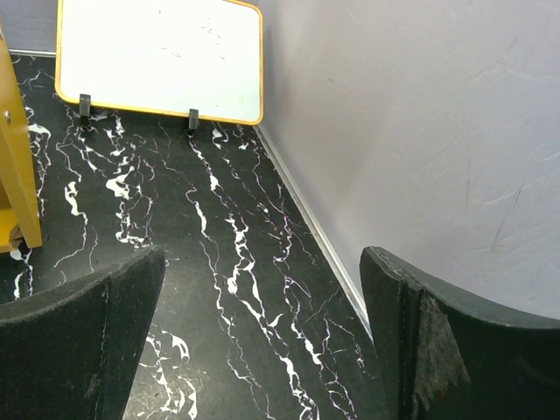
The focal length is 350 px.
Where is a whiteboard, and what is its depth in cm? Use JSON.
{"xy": [168, 57], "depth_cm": 51.9}
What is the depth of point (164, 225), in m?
0.423
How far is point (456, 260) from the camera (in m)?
0.351
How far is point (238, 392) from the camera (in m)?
0.333
